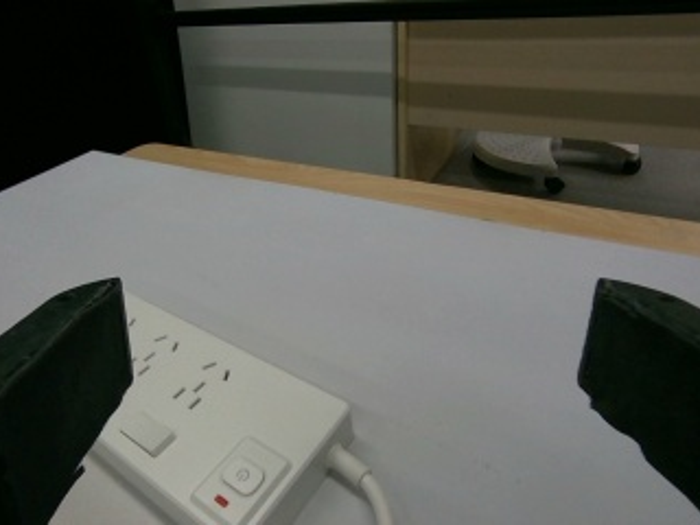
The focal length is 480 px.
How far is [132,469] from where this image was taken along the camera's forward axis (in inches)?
8.37

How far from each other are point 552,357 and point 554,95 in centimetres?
127.3

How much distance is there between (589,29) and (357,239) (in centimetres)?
117.7

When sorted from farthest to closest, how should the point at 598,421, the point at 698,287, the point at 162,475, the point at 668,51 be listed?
the point at 668,51, the point at 698,287, the point at 598,421, the point at 162,475

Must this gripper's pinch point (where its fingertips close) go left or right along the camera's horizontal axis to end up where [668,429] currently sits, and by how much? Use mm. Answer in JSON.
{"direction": "right", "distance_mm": 49}

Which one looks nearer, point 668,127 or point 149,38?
point 668,127

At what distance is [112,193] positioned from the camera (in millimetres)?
526

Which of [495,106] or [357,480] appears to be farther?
[495,106]

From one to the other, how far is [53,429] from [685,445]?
92 mm

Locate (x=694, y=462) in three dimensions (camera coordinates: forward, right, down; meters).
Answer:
(0.072, 0.049, 0.029)

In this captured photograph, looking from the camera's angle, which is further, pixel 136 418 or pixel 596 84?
pixel 596 84

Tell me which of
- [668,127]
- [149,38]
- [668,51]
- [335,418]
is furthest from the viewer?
[149,38]

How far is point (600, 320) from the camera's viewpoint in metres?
0.088

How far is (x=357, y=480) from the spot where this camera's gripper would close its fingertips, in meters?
0.141

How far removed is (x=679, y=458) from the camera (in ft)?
0.245

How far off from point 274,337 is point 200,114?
66.26 inches

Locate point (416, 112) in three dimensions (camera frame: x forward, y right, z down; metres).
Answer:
(1.539, 0.210, -0.478)

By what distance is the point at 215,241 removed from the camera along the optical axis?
42.4 centimetres

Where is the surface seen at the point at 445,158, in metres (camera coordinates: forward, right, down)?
(2.044, 0.396, -0.438)

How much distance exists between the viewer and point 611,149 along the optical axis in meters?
1.932

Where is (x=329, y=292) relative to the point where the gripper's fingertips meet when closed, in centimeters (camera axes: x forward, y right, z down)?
(24.3, -1.5, 1.4)

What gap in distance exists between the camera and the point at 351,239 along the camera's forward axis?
16.37 inches

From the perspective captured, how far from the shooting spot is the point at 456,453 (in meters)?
0.241

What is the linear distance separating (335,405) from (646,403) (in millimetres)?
174

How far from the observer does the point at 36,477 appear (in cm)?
6.1

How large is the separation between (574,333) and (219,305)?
9.48 inches

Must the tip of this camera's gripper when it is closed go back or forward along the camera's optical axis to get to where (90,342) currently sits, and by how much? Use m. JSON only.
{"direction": "back", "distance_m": 0.037}
